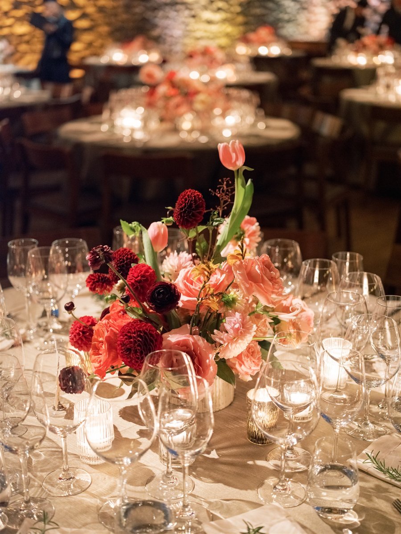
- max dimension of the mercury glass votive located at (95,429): 0.3ft
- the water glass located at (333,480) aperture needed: 0.2ft
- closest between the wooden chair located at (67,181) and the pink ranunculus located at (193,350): the pink ranunculus
